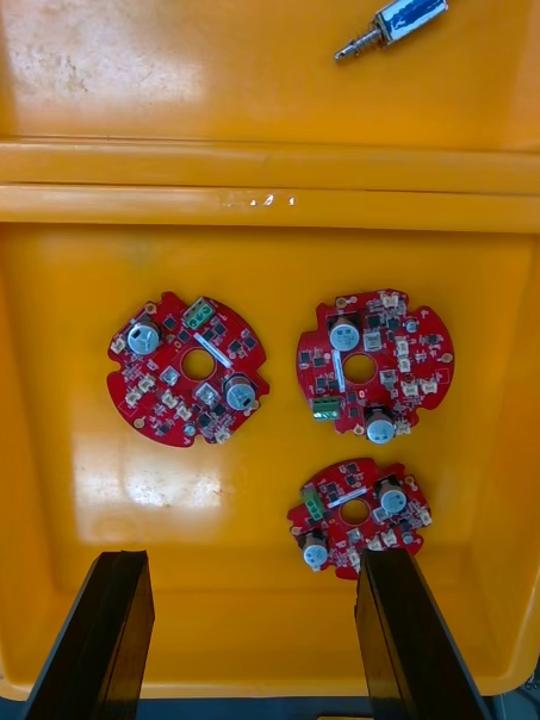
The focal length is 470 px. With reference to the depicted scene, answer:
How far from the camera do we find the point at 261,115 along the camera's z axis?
232mm

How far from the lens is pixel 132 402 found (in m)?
0.27

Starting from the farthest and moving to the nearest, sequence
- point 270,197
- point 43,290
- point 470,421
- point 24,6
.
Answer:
point 470,421
point 43,290
point 24,6
point 270,197

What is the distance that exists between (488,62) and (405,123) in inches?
1.88

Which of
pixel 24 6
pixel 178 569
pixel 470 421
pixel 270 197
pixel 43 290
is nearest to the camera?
pixel 270 197

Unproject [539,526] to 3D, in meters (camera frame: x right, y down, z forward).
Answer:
(0.151, 0.093, 0.268)

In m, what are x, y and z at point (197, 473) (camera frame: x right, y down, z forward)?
(-0.048, 0.075, 0.311)

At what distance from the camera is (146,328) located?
9.71 inches

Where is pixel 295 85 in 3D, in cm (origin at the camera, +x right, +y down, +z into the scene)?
(1.3, -13.7, 22.8)

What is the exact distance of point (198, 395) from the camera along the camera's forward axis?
0.28 metres

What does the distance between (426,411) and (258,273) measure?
0.14m

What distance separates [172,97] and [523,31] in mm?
176

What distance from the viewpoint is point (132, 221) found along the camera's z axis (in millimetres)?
188

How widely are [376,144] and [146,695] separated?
13.84 inches

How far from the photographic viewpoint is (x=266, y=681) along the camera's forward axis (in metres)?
0.30

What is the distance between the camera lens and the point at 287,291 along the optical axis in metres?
0.27

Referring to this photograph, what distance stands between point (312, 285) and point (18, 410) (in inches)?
7.57

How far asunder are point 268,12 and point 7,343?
0.729 feet

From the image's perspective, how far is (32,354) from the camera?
27.4cm

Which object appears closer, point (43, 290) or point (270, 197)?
point (270, 197)

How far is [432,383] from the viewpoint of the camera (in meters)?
0.27

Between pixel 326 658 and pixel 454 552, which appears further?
pixel 454 552
